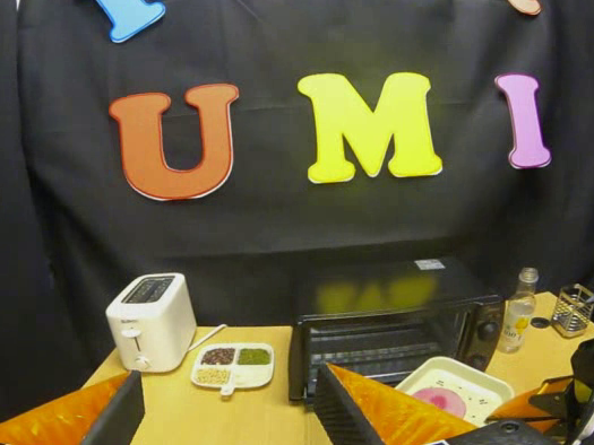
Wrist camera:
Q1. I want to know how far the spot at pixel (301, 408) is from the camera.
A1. roughly 50.1 cm

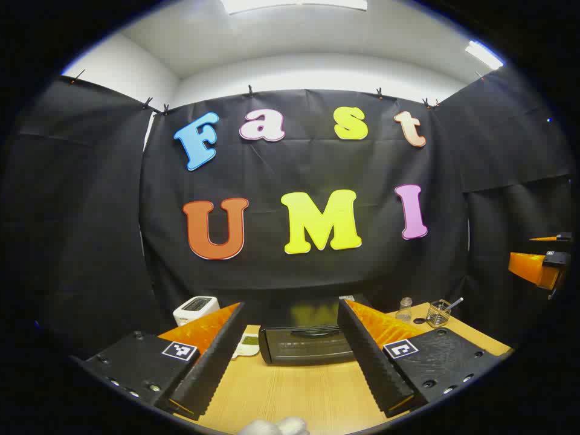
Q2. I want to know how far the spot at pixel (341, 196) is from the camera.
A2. roughly 80.8 cm

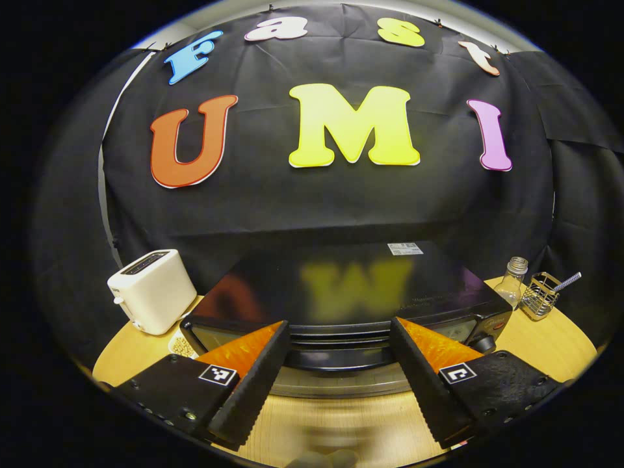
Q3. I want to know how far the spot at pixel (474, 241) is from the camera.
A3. roughly 47.6 cm

